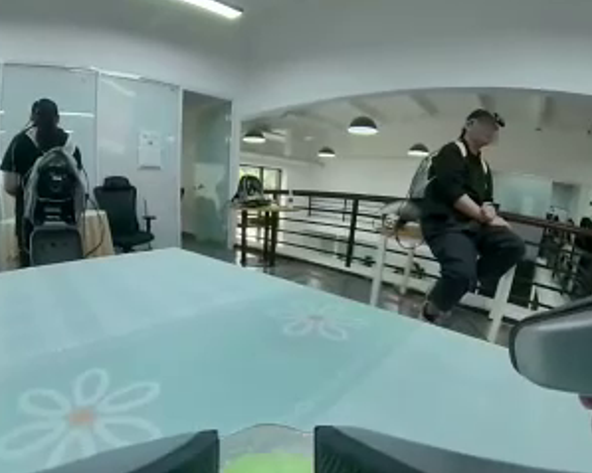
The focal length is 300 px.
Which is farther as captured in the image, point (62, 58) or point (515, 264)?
point (62, 58)

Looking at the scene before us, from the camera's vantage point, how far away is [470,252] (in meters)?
1.582

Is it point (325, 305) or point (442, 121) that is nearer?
point (325, 305)

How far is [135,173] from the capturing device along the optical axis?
3092 millimetres

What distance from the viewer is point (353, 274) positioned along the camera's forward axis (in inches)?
131.69

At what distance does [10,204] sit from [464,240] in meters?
3.696

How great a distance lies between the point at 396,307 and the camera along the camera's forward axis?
2.454 metres

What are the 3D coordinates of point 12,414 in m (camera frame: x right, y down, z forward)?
(-0.257, 0.154, 0.169)

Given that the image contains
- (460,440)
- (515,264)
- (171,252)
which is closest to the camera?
(460,440)

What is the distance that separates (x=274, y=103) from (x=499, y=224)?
10.003ft

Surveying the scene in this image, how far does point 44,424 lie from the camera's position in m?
0.172

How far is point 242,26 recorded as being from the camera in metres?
3.768

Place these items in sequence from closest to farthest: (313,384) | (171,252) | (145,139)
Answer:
(313,384) → (171,252) → (145,139)

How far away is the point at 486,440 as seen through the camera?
0.733 ft

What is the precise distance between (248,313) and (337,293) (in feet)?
7.641

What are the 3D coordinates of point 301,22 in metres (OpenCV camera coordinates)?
(0.128, -2.617, 3.391)

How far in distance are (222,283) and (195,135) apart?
434.7 cm

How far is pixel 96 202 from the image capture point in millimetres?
2703

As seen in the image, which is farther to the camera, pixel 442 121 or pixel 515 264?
pixel 442 121

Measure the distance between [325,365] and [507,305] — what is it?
9.040 feet

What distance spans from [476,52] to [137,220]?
3657 mm

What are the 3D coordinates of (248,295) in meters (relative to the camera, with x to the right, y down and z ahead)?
(-0.091, 0.114, 0.564)

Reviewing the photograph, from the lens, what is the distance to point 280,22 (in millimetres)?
3565
